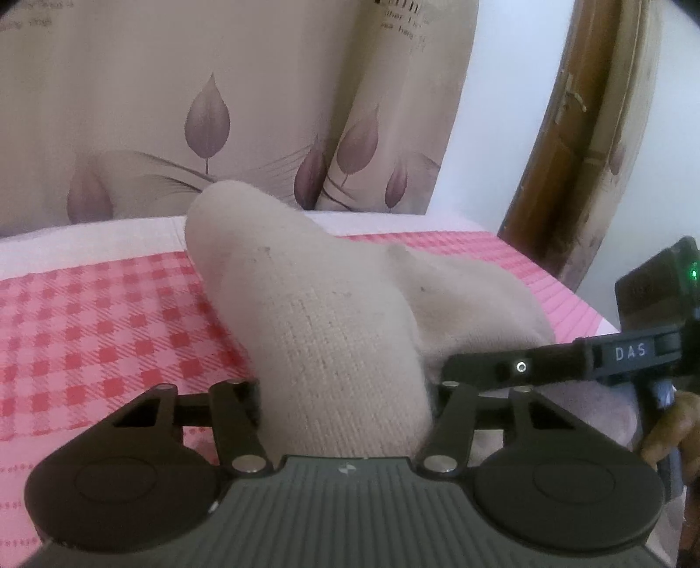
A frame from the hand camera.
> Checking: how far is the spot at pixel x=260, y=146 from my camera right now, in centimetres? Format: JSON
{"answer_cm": 34.6}
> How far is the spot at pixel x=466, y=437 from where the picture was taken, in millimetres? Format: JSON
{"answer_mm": 69}
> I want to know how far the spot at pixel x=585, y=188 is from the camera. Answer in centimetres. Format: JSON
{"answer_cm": 95.7}
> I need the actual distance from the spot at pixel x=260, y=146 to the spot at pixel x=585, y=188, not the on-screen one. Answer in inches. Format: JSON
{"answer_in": 47.7}
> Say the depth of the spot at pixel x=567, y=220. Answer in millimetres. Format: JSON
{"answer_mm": 1064}
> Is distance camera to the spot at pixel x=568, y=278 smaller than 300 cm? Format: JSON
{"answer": true}
